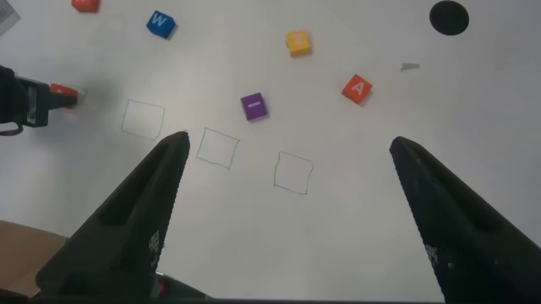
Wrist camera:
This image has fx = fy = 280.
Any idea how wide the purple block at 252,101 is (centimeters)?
around 2.8cm
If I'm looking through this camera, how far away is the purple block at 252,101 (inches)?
around 15.0in
